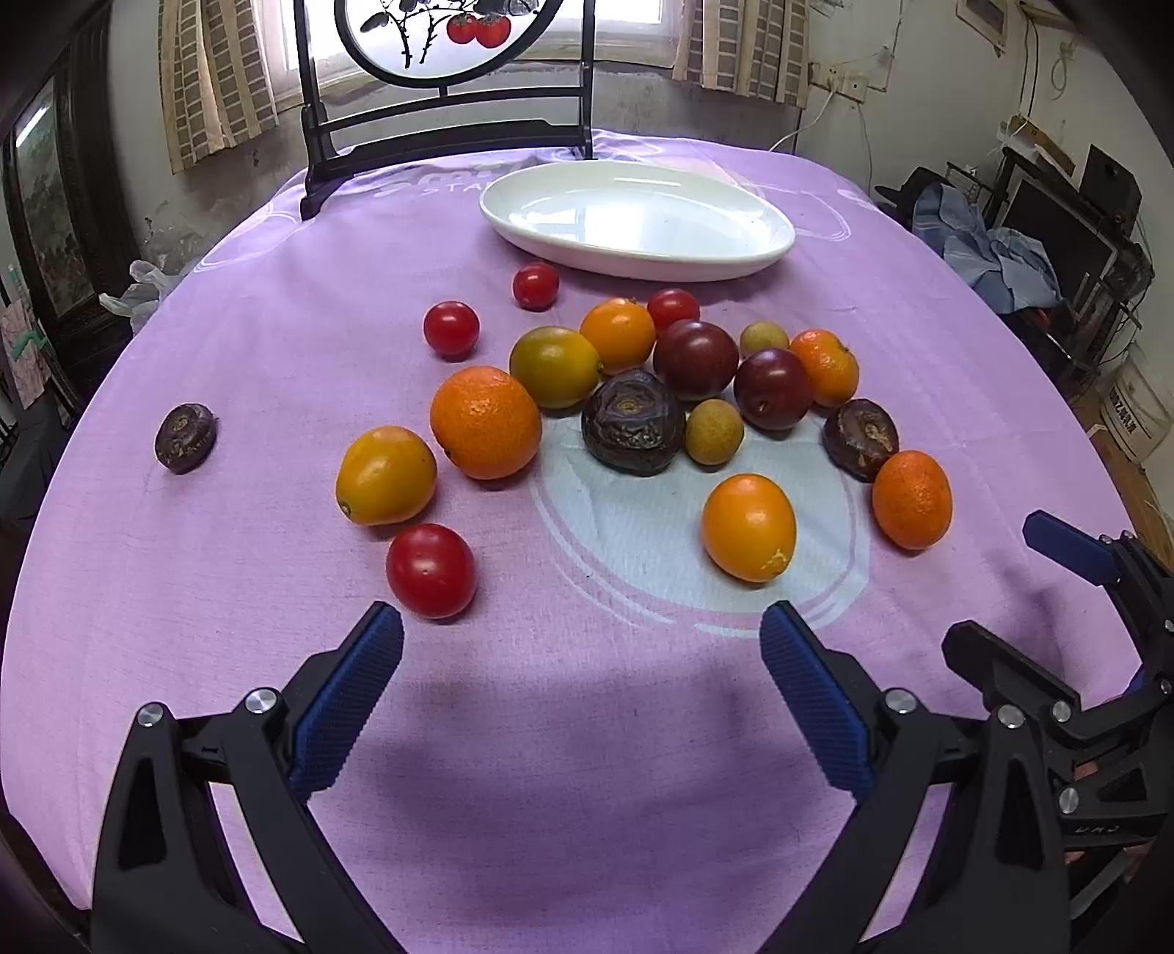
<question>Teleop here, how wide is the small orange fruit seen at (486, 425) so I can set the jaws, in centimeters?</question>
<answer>Just about 3.8 cm.</answer>
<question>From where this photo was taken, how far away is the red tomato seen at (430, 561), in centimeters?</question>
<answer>13.6 cm.</answer>
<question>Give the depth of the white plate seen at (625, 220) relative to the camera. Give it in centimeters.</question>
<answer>It's about 33.5 cm away.</answer>
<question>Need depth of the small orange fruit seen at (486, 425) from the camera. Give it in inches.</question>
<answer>About 6.3 in.</answer>
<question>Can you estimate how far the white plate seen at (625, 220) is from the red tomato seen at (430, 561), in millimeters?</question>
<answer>I get 329 mm.</answer>
